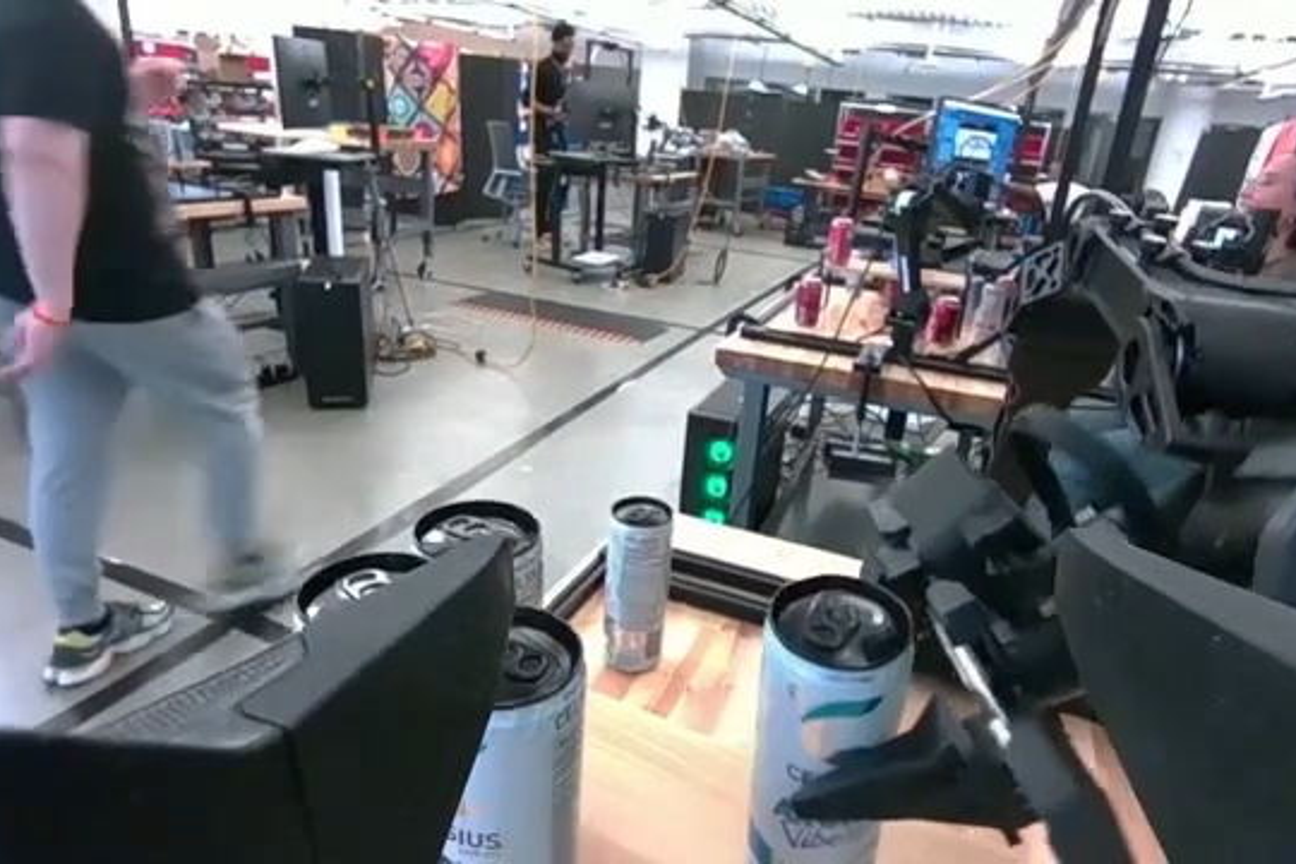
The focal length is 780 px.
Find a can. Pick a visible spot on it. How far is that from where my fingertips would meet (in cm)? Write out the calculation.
Where the fingertips would meet: at (782, 574), depth ≈ 11.0 cm
Can: at (824, 697), depth ≈ 29.2 cm
Forward = object depth − fingertip depth = 29.2 − 11.0 = 18.2 cm
Right of the fingertips ≈ 3.3 cm
Down from the fingertips ≈ 7.8 cm
Straight-line distance = √(forward² + right² + down²) = √(18.2² + 3.3² + 7.8²) = 20.1 cm
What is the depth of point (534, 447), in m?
3.30
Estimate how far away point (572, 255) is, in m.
6.14
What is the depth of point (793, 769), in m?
0.31
